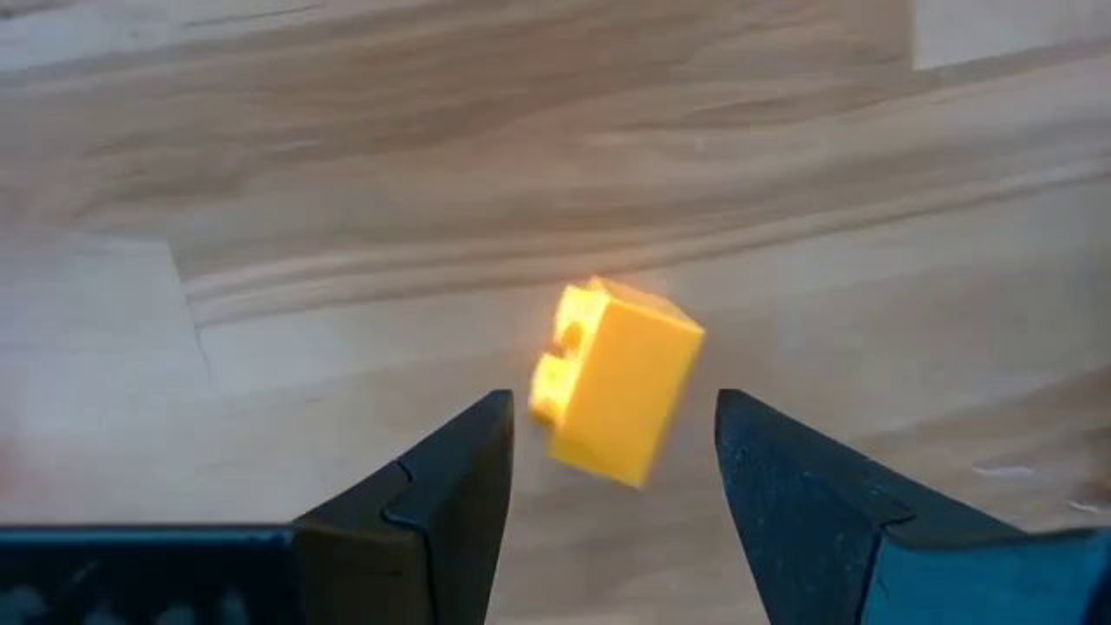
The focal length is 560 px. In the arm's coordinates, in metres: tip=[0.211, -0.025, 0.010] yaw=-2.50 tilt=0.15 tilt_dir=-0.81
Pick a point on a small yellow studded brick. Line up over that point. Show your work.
Small yellow studded brick: pixel (620, 400)
Spot straight below the gripper: (621, 409)
Offset right in the image ≈ -0.001 m
Offset up in the image ≈ 0.005 m
Image right, in the arm's axes = (cos(yaw), sin(yaw)) = (cos(-2.50), sin(-2.50)) = (-0.801, -0.598)
Image up, in the arm's axes = (-sin(yaw), cos(yaw)) = (0.598, -0.801)
Move = offset right · image right + offset up · image up = -0.001 · (-0.801, -0.598) + 0.005 · (0.598, -0.801) = (0.004, -0.003) m
New position = tip + move = (0.211, -0.025) + (0.004, -0.003) = (0.215, -0.028) m
Distance to move = √(0.004² + (-0.003)²) = 0.005 m
Lined up before the move (within 0.02 m)? 0.005 < 0.02, so yes
